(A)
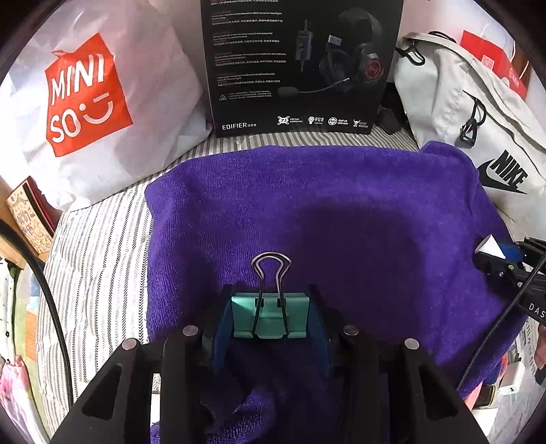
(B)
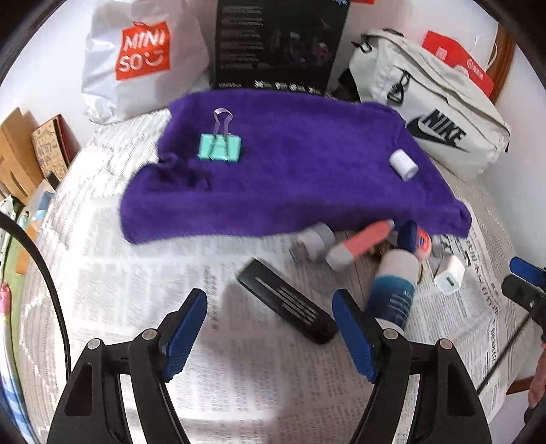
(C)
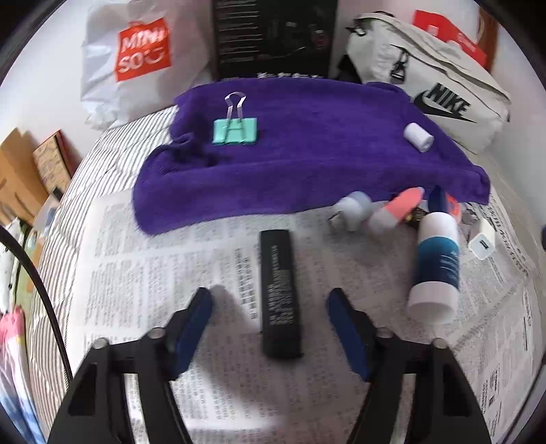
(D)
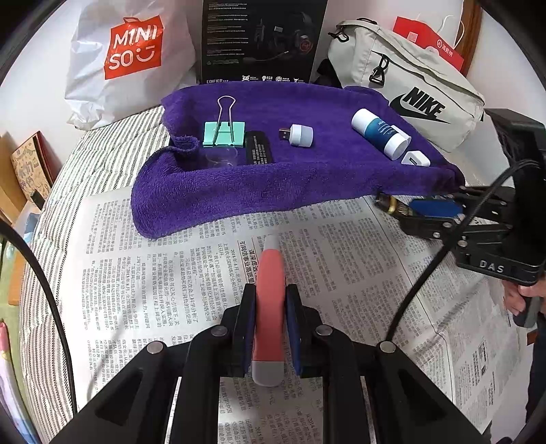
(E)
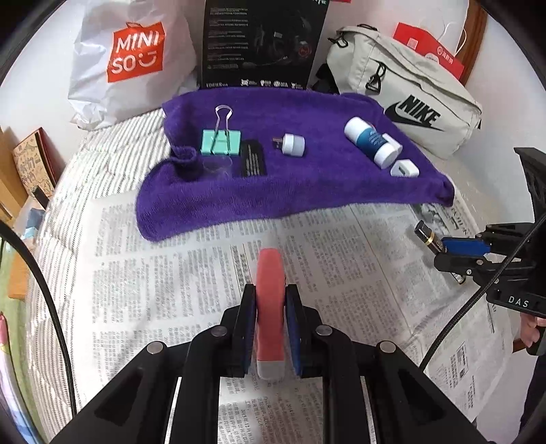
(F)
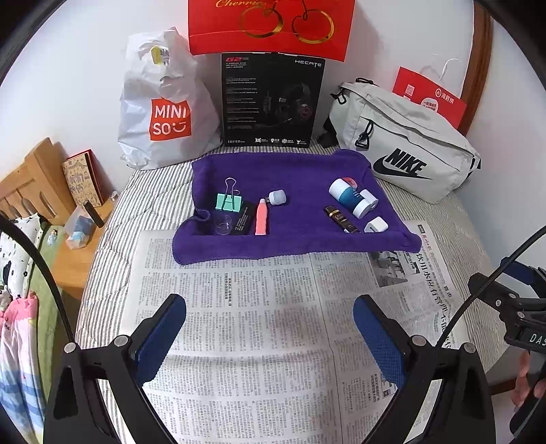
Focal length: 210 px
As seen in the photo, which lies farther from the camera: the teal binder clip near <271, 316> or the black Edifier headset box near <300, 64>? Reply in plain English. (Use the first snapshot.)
Comparing how far the teal binder clip near <271, 316> and the black Edifier headset box near <300, 64> are from the camera, the farther is the black Edifier headset box.
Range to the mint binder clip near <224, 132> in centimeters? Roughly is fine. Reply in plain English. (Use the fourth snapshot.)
Measured from the camera, the mint binder clip near <224, 132> is 19 cm away.
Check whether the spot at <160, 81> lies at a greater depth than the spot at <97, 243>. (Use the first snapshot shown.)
nope
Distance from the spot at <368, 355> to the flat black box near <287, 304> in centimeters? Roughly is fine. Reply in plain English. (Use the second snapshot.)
Going straight from the flat black box near <287, 304> to the spot at <368, 355> covers 8 cm.
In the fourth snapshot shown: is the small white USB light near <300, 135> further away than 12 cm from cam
yep
